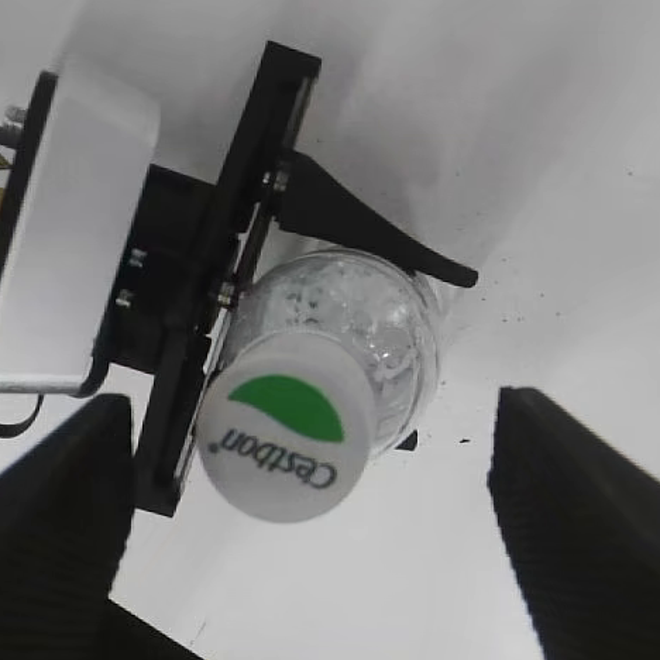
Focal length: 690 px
Work out how much the end effector should move sideways and vertically to point at the cap seen at <284, 425>. In millimetres, please. Return JSON. Count left and up as positive.

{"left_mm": 5, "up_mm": 3}

Estimate depth: the cap seen at <284, 425>. In millimetres, please. Return JSON.

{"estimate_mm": 120}

